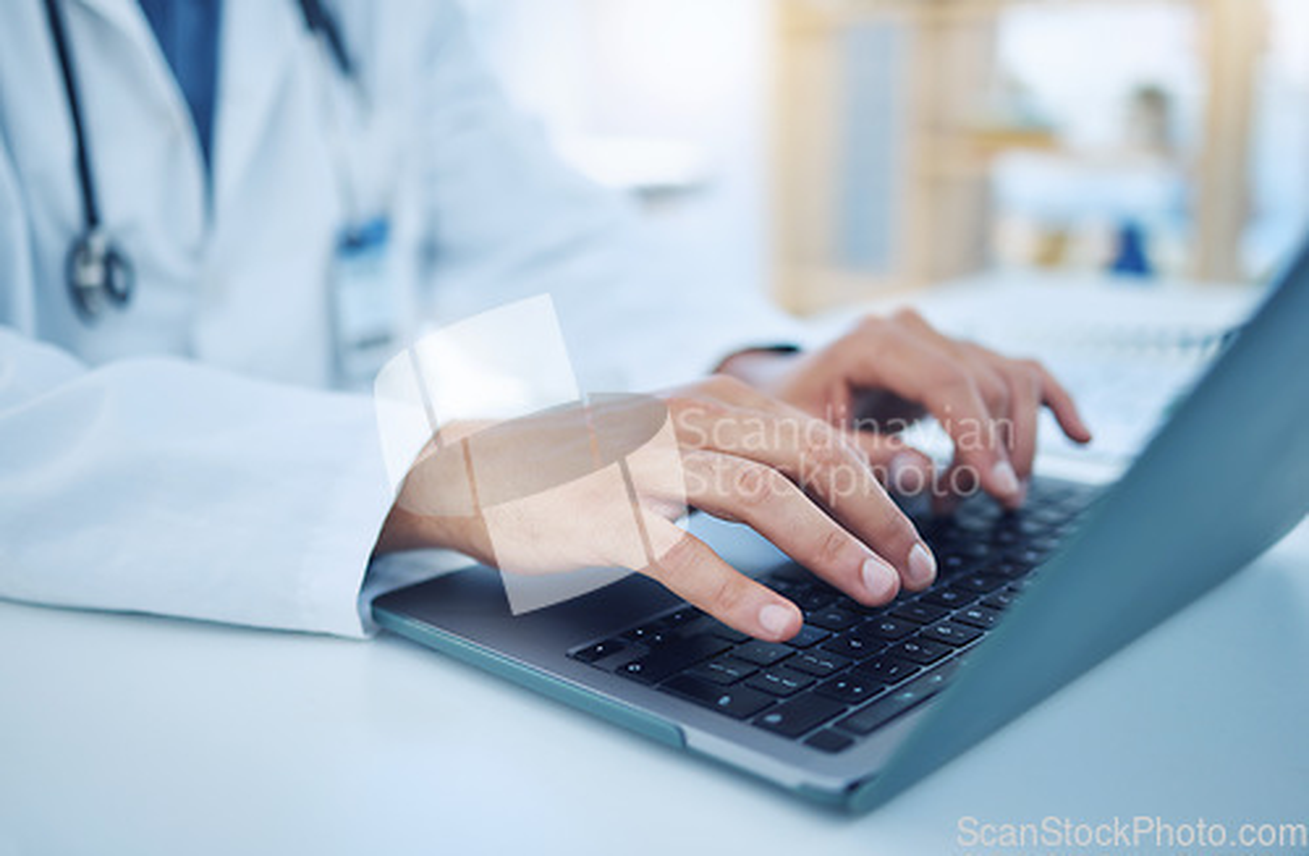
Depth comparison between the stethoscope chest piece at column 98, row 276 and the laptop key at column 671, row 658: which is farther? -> the stethoscope chest piece
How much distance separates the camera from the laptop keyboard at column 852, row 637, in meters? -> 0.554m
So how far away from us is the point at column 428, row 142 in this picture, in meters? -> 1.123m
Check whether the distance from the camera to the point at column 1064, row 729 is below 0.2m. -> no
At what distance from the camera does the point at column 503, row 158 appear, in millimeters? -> 1127mm
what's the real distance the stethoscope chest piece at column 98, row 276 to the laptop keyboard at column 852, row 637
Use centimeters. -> 50.1cm
